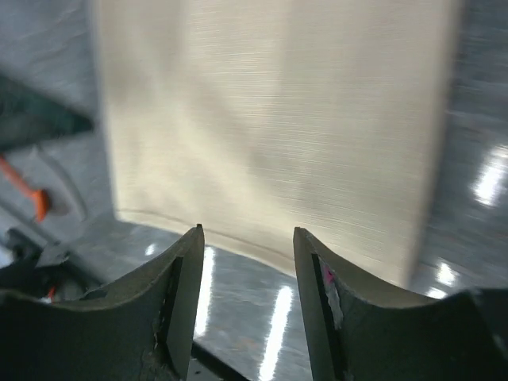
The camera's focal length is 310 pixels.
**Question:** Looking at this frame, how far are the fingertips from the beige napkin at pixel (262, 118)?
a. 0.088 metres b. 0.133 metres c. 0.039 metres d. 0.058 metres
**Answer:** a

